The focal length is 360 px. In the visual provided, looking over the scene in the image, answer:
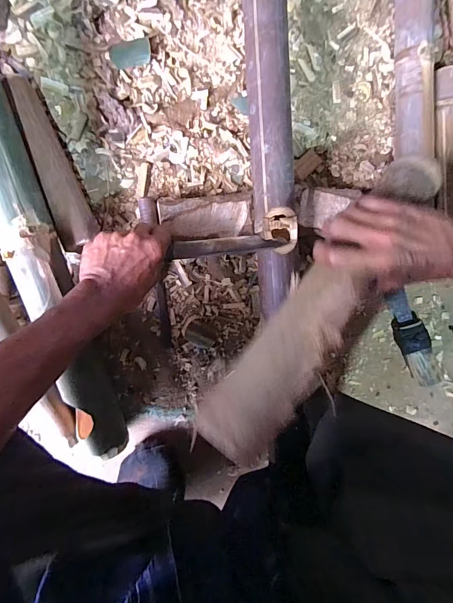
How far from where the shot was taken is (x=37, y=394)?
345 millimetres

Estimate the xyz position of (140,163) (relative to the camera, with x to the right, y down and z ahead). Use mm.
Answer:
(-134, -217, 545)

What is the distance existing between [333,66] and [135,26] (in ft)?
1.05

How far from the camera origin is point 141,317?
1.882ft

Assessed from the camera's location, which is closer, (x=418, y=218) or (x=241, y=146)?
(x=418, y=218)

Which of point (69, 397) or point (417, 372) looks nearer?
point (69, 397)

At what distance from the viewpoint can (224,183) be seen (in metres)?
0.56

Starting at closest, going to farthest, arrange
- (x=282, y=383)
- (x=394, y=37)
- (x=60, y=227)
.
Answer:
(x=282, y=383), (x=60, y=227), (x=394, y=37)

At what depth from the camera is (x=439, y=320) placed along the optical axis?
632 mm

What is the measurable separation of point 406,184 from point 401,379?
37.8 cm

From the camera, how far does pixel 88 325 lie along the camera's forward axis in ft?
1.25

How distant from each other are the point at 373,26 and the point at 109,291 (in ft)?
1.96

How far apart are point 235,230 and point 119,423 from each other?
0.34 meters

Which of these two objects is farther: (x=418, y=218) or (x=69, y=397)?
(x=69, y=397)

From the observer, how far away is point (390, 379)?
637 millimetres

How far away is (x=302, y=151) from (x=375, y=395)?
17.41 inches

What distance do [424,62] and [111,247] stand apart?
0.55 metres

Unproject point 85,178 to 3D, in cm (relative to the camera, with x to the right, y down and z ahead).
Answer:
(-21.4, -18.9, 53.5)

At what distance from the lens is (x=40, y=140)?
475 millimetres

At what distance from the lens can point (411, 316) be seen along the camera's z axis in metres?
0.61

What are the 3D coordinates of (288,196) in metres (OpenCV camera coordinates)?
(0.087, -0.148, 0.486)

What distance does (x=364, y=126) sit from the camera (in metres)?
0.58

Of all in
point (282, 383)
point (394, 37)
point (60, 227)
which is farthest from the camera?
point (394, 37)
